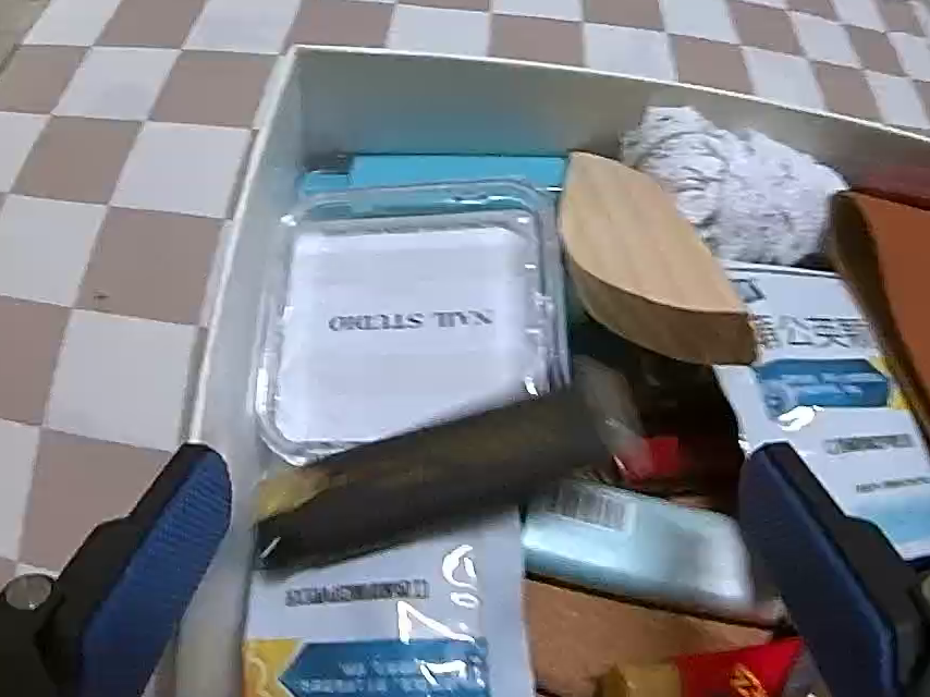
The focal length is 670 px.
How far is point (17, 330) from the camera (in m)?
0.161
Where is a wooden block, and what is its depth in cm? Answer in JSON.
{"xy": [646, 270], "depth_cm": 14.6}
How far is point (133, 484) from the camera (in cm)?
14.9
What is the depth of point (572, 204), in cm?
17.9
